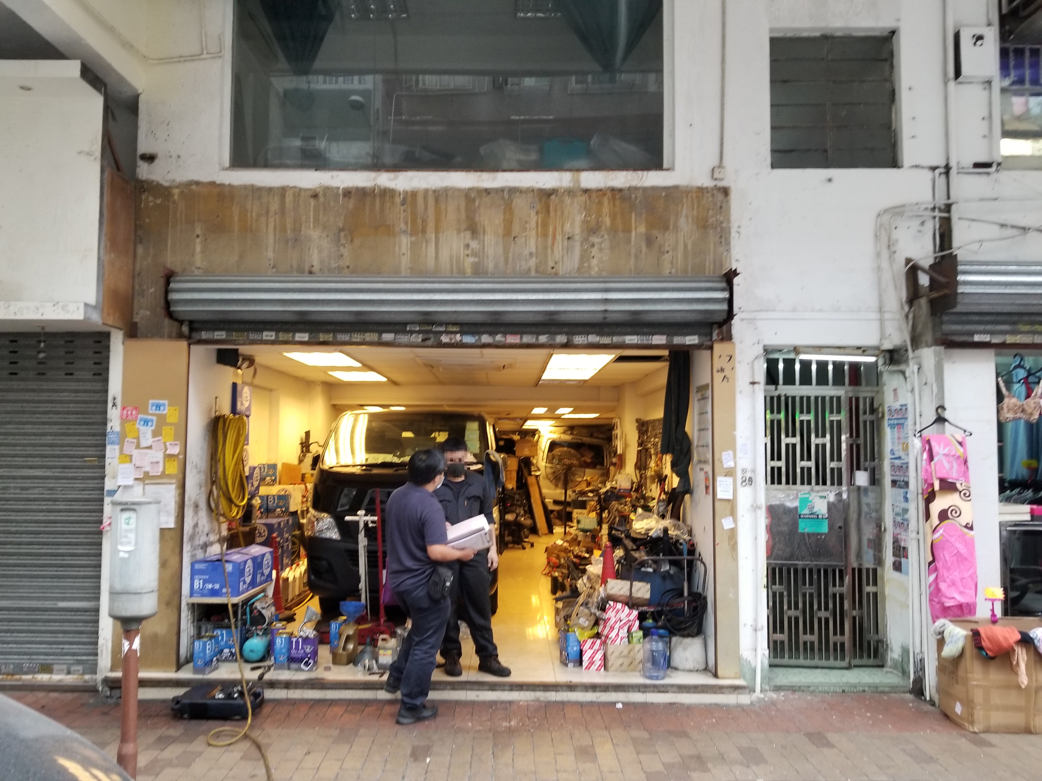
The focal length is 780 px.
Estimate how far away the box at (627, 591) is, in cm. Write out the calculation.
Endpoints: (604, 590), (650, 595)
Actual span ≈ 33.8 cm
Apparent span = √((650 − 604)² + (595 − 590)²) = 46 px
Distance from the camera = focal length × actual span ÷ apparent span = 780 × 33.8 ÷ 46 = 573.1 cm
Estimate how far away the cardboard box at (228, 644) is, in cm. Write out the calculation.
Endpoints: (228, 627), (228, 661)
Actual span ≈ 24.2 cm
Apparent span = 661 − 627 = 34 px
Distance from the camera = focal length × actual span ÷ apparent span = 780 × 24.2 ÷ 34 = 555.2 cm
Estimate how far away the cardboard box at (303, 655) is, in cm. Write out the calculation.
Endpoints: (304, 636), (304, 670)
Actual span ≈ 23.7 cm
Apparent span = 670 − 636 = 34 px
Distance from the camera = focal length × actual span ÷ apparent span = 780 × 23.7 ÷ 34 = 543.7 cm
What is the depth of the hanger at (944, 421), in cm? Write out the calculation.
Endpoints: (916, 432), (971, 432)
Actual span ≈ 36.6 cm
Apparent span = 971 − 916 = 55 px
Distance from the camera = focal length × actual span ÷ apparent span = 780 × 36.6 ÷ 55 = 519.1 cm
